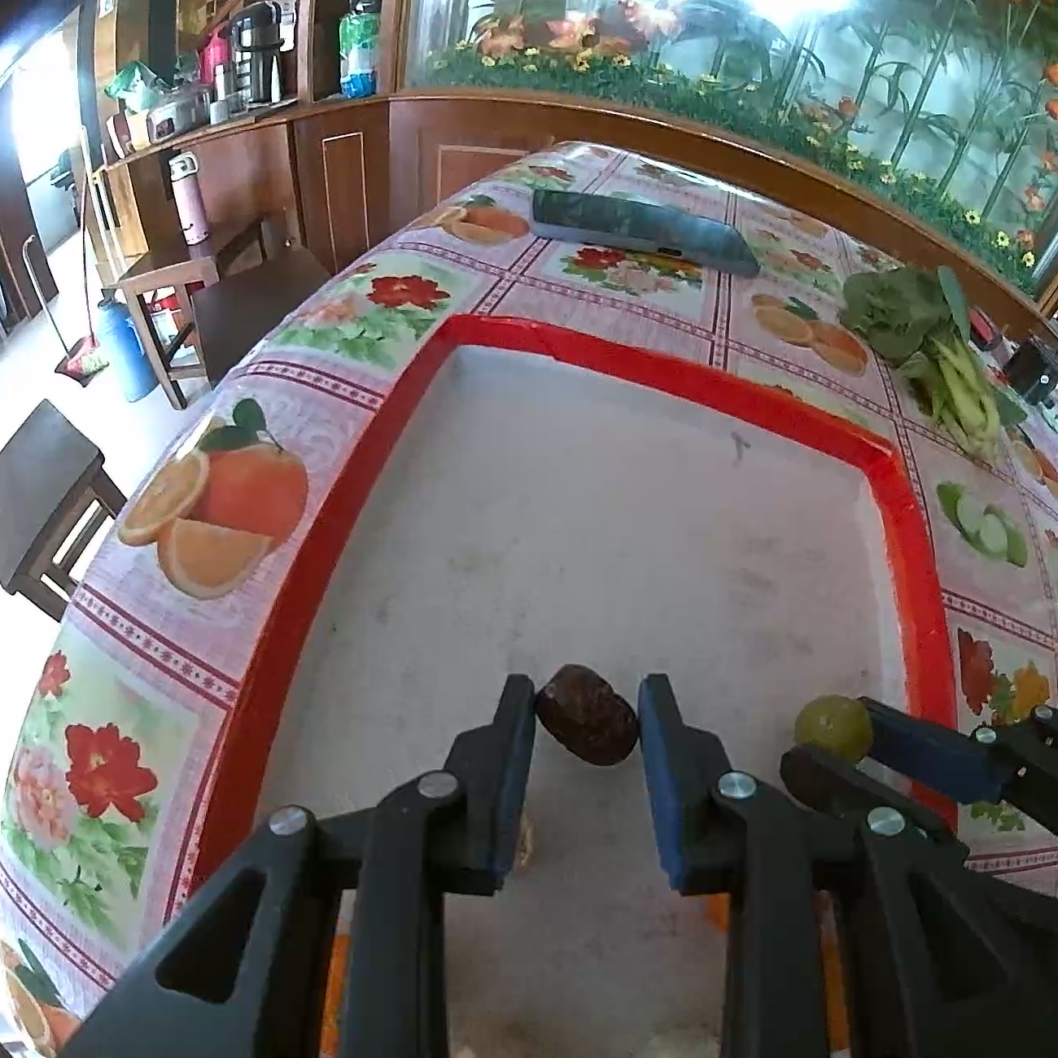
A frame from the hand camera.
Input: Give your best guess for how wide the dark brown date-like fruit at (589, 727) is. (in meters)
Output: roughly 0.019 meters
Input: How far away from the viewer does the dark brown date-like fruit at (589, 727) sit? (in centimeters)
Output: roughly 11.6 centimeters
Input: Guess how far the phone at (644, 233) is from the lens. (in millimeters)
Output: roughly 285 millimeters
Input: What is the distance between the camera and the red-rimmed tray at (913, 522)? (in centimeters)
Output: roughly 17.0 centimeters
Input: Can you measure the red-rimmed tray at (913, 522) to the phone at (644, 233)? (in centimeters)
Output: roughly 25.3 centimeters
